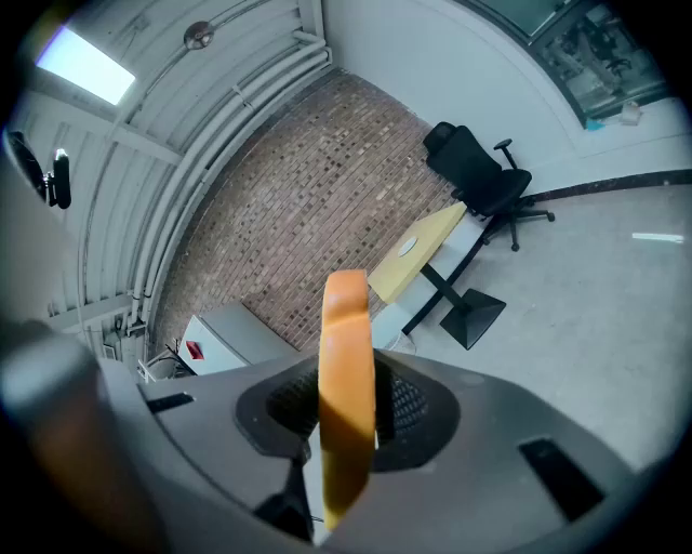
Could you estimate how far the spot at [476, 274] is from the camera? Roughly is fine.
around 1.3 m
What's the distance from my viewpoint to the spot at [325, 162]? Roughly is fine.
around 1.4 m
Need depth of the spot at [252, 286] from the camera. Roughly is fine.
around 1.5 m
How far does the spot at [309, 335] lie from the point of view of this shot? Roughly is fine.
around 1.6 m
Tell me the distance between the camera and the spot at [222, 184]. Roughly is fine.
around 1.4 m
